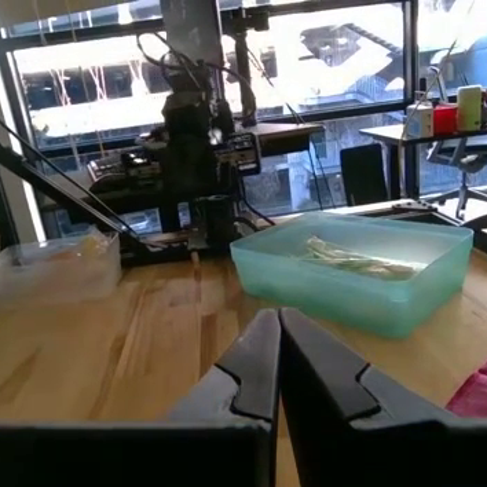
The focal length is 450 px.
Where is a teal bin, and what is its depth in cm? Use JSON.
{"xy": [377, 304], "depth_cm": 44.8}
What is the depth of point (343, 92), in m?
3.543
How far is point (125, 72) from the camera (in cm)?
345.6
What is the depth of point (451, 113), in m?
2.272
